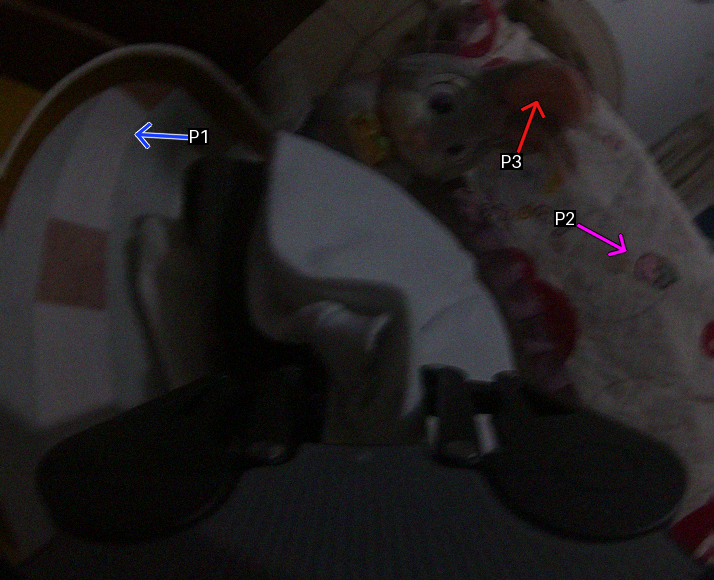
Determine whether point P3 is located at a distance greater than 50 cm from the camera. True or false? false
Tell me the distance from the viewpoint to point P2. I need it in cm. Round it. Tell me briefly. Maybe 38 cm.
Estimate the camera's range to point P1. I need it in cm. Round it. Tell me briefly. About 23 cm from the camera.
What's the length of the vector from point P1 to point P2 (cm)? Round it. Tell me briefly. roughly 62 cm
